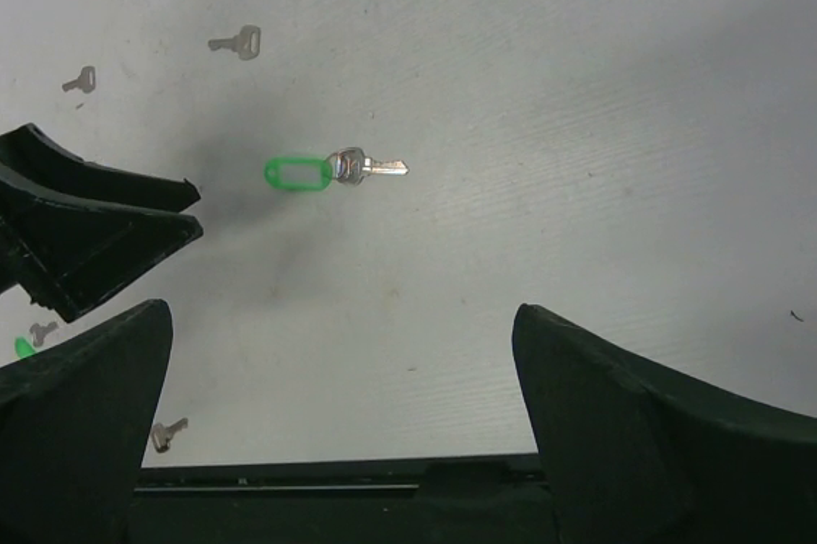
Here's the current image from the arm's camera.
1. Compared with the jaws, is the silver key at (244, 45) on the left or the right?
The answer is left.
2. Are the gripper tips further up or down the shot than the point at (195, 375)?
In the shot, the gripper tips appear further up.
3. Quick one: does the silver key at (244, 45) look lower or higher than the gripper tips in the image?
In the image, the silver key at (244, 45) appears higher than the gripper tips.
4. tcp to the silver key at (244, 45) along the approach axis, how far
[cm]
That'd be 30.2 centimeters.
